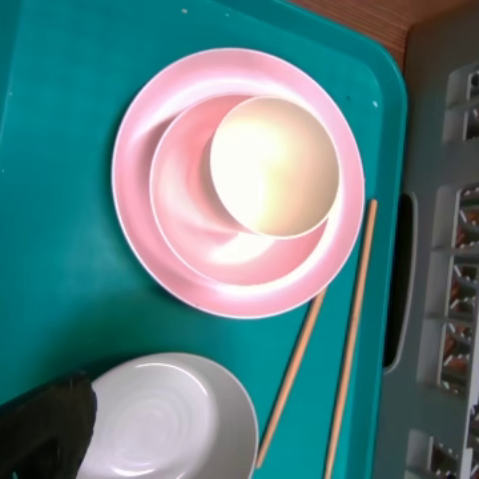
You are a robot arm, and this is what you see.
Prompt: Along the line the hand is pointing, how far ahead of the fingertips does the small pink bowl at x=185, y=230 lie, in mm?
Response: 184 mm ahead.

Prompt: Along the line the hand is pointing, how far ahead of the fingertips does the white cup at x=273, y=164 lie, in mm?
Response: 157 mm ahead.

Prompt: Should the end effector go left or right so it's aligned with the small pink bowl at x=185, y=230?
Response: The answer is left.

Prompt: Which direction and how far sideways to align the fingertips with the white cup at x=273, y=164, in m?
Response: Best guess: 0.016 m to the left.

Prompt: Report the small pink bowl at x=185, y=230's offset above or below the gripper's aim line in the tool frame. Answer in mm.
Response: Shift 46 mm down.

